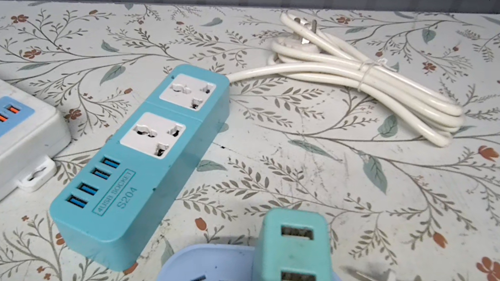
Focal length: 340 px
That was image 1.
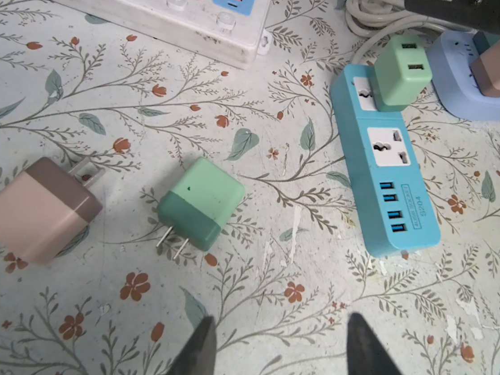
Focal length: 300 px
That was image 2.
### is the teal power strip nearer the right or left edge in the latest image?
Right

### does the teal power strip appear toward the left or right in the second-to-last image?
Left

